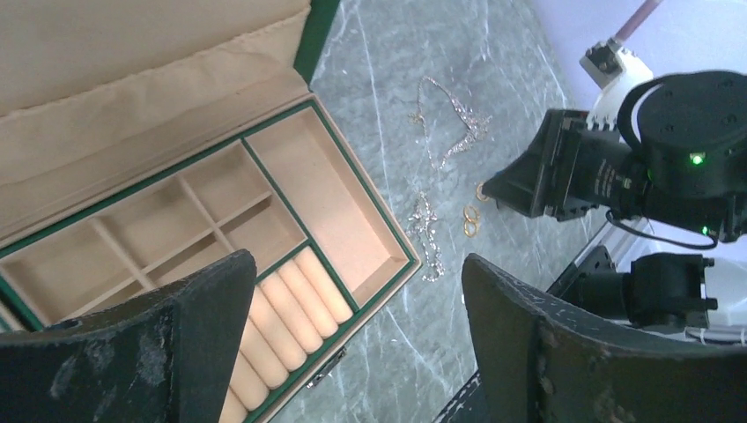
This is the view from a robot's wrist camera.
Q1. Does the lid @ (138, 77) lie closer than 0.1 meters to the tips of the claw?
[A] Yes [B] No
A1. B

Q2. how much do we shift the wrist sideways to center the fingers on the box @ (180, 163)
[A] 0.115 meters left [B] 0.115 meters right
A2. A

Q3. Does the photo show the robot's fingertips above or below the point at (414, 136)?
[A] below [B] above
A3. A

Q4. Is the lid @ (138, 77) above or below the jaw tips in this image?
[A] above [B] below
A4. A

